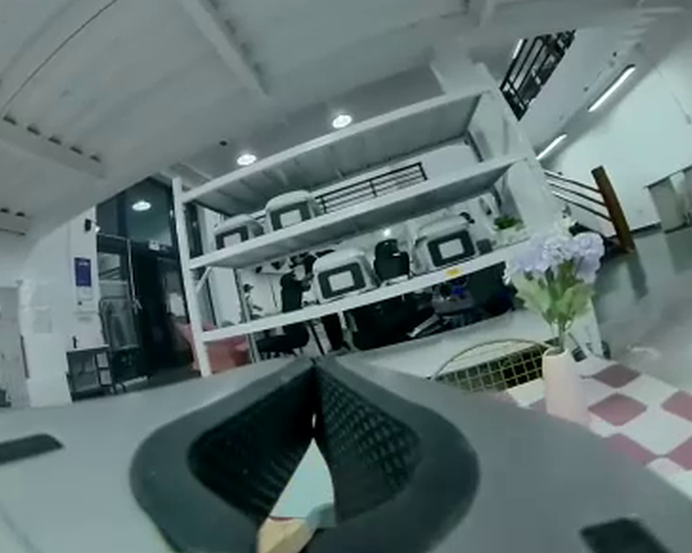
What depth would a depth sensor at the camera report for point (167, 6)? Report lengths in metres. Roughly is fine.
Approx. 1.0 m.
Compare point (406, 0) with point (279, 353): which one is closer to the camera?
Point (406, 0).
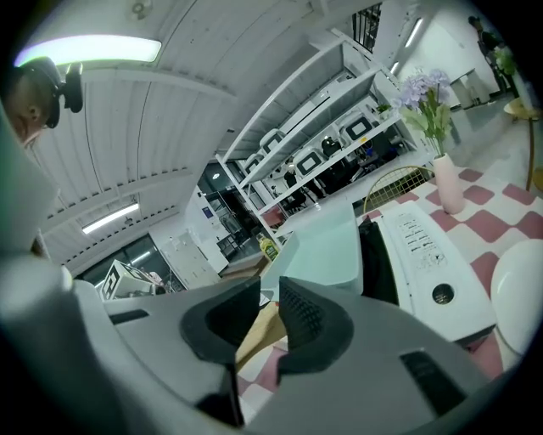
What depth would a depth sensor at the camera report for point (153, 222)? Report lengths in metres. Roughly is fine.
Approx. 3.1 m.
Compare point (294, 130) with point (277, 178): which one is closer to the camera?
Point (294, 130).
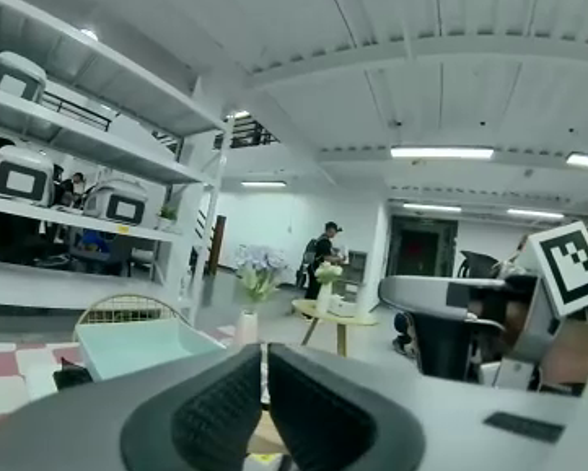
What depth would a depth sensor at the camera report for the pan @ (131, 343)? Report lengths in metres. Roughly is fine.
Approx. 0.3 m.
Compare point (51, 139) with point (294, 193): which one is closer to the camera?
Point (51, 139).
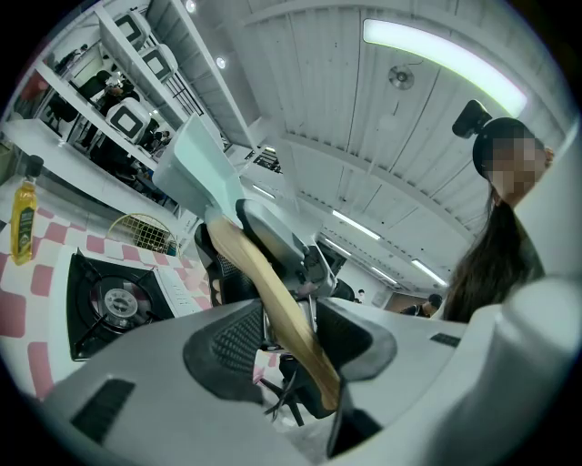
What depth would a depth sensor at the camera report for point (175, 217)? Report lengths in metres. Roughly is fine.
Approx. 1.5 m.
Compare point (408, 283) with point (300, 356): which one is closer to the camera?
Point (300, 356).
